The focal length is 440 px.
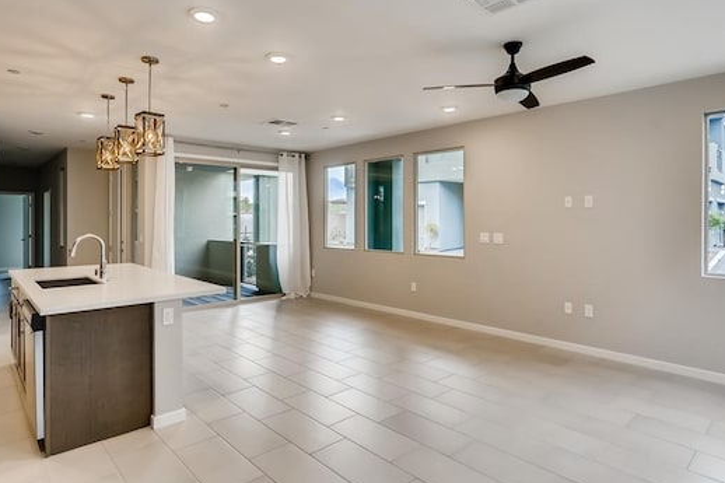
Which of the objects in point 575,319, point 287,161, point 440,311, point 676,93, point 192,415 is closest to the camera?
point 192,415

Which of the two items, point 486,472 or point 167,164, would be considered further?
point 167,164

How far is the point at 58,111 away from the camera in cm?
490

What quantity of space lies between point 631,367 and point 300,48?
13.4 feet

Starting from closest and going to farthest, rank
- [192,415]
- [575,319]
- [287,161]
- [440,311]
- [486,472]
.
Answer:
[486,472] → [192,415] → [575,319] → [440,311] → [287,161]

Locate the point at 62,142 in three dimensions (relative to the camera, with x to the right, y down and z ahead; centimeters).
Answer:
(-478, -159, 690)

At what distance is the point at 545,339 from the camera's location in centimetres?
486

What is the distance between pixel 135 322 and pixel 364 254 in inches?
169

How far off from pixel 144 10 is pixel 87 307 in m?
1.81

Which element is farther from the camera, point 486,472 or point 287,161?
point 287,161

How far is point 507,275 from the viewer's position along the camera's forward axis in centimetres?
517

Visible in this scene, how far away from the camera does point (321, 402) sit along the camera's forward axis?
11.0 ft

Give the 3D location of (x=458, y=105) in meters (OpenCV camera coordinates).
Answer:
(1.05, -1.49, 4.71)

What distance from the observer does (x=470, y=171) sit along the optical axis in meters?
5.52

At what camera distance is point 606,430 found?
2930 mm

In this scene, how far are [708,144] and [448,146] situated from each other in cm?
274

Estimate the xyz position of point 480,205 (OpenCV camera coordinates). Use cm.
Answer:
(148, -46, 543)

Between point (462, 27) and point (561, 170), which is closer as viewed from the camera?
point (462, 27)

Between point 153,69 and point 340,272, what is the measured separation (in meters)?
4.52

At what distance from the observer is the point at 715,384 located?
147 inches

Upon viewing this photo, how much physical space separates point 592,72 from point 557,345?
9.16ft

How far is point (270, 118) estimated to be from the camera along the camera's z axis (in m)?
5.27

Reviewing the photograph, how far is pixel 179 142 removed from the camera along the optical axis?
654 centimetres
